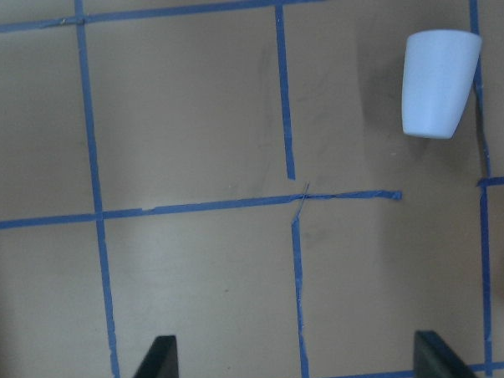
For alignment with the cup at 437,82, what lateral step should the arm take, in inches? About 6.9 in to the right, I think.
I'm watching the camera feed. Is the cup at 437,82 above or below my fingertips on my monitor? In the picture, the cup at 437,82 is above the fingertips.
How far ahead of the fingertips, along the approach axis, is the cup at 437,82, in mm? 283 mm forward.
